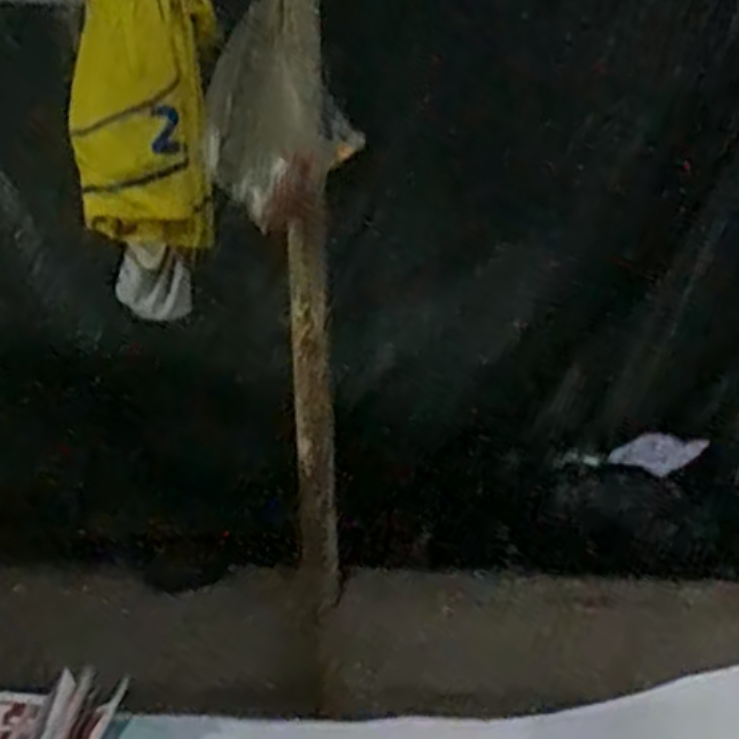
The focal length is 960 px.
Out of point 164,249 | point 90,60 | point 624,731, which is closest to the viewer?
point 624,731

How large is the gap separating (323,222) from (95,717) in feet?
2.54

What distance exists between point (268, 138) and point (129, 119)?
192 millimetres

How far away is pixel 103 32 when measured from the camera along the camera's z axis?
1299mm

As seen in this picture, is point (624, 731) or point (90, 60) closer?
point (624, 731)

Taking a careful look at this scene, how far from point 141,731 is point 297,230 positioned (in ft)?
2.40

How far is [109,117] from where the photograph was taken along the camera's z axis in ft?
4.35

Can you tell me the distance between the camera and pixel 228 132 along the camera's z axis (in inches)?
52.96

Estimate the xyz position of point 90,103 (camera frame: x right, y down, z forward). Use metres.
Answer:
(-0.375, -0.358, 1.303)

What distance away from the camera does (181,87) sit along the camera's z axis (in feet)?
4.44

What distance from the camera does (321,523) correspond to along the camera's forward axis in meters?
1.58

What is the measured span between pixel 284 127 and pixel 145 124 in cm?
19.1

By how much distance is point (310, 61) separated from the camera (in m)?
1.38

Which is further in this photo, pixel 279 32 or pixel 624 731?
pixel 279 32

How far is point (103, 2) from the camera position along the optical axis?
4.243ft

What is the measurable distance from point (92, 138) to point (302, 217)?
316 millimetres

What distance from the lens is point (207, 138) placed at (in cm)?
135.5

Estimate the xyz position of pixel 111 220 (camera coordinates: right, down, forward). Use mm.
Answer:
(-370, -214, 1391)

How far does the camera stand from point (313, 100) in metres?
1.38

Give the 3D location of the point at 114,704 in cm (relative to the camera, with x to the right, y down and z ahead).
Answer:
(-30.4, 39.9, 115.3)

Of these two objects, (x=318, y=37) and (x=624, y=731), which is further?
(x=318, y=37)

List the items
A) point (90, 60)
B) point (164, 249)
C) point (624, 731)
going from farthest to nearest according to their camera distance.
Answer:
point (164, 249), point (90, 60), point (624, 731)

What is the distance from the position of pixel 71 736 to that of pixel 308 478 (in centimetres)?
55.9
